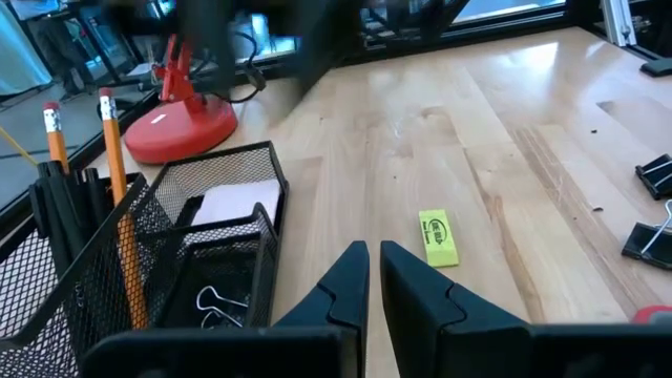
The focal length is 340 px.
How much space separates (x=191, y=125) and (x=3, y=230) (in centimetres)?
23.5

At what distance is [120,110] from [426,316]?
2.246ft

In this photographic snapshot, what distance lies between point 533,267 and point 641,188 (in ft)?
0.379

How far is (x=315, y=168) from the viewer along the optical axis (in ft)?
1.162

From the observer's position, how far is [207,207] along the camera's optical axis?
12.04 inches

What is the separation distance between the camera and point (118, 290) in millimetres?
183

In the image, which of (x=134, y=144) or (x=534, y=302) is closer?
(x=534, y=302)

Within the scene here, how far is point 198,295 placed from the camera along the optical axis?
0.240 m

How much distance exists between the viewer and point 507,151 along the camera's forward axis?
313 millimetres

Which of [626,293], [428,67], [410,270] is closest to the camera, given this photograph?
[410,270]

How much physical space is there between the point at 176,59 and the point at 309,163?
227 mm

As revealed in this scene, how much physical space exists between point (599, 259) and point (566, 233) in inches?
1.00

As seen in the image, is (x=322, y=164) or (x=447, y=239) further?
(x=322, y=164)

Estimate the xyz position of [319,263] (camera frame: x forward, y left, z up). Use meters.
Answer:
(0.251, 0.014, -0.051)

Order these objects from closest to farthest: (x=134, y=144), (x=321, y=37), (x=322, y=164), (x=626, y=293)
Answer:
(x=321, y=37)
(x=626, y=293)
(x=322, y=164)
(x=134, y=144)

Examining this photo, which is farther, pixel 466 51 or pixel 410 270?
pixel 466 51

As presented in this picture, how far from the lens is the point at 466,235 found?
244 millimetres

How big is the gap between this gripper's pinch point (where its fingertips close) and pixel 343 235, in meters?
0.159

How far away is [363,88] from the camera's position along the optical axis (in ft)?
1.648

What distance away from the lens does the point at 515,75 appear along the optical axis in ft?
1.446

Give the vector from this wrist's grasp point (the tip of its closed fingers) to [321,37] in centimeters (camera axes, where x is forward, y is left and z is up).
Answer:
(5.4, 1.8, 9.4)

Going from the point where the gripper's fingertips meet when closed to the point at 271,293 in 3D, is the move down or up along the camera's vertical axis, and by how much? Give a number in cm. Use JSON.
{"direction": "down", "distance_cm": 4.9}

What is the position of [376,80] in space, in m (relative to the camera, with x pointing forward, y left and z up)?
(0.520, -0.058, 0.174)

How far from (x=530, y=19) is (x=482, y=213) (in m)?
0.455

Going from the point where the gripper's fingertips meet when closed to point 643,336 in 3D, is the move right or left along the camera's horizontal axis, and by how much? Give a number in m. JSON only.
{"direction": "right", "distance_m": 0.020}

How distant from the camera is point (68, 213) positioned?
0.618ft

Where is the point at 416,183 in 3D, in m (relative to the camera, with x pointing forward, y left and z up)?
(0.302, -0.069, 0.009)
